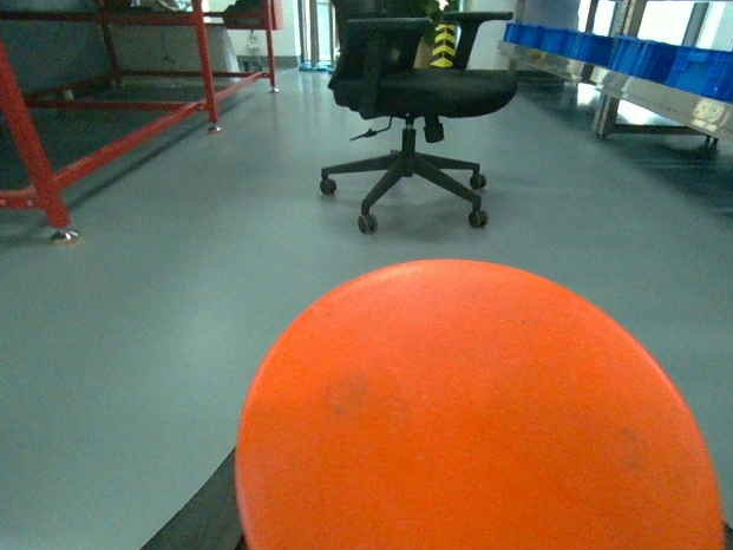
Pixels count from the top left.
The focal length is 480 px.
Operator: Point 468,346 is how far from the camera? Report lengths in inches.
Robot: Its depth is about 3.0 inches.
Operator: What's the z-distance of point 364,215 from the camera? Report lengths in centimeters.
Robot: Depth: 153.7 centimeters.
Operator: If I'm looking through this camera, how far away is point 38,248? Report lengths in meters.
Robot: Its depth is about 1.434 meters.
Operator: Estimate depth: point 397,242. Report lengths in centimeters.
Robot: 148.6 centimeters from the camera.
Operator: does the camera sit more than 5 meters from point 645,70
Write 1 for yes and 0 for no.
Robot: 0
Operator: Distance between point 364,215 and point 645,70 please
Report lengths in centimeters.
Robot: ~145.5 centimeters
